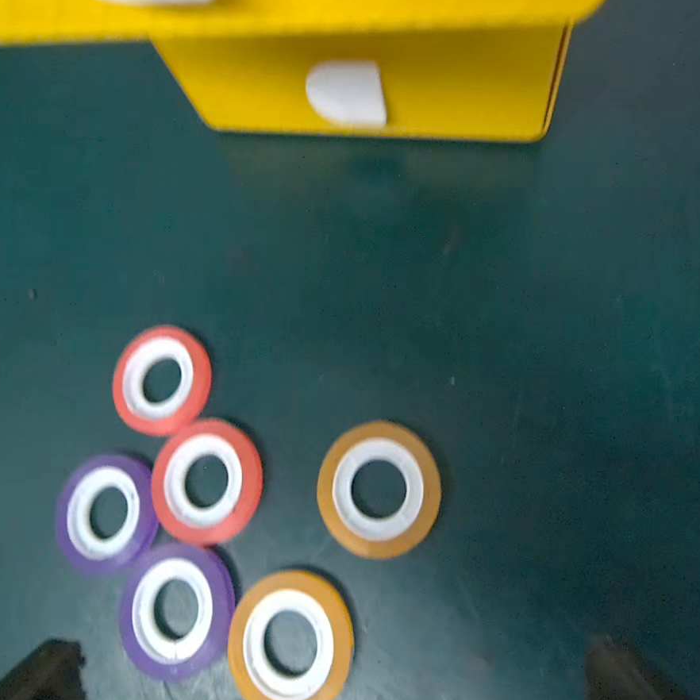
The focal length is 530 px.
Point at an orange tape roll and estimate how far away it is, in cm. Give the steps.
Location: (376, 537)
Edges: (325, 522), (432, 458)
Span in the image = sqrt((432 - 325)^2 + (522 - 458)^2) = 125 px
Real span ≈ 5.5 cm
Distance = focal length * real span / span in the image = 530 * 5.5 / 125 = 23.3 cm
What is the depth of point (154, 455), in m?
0.272
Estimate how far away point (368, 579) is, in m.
0.233
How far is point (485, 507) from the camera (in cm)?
23.1
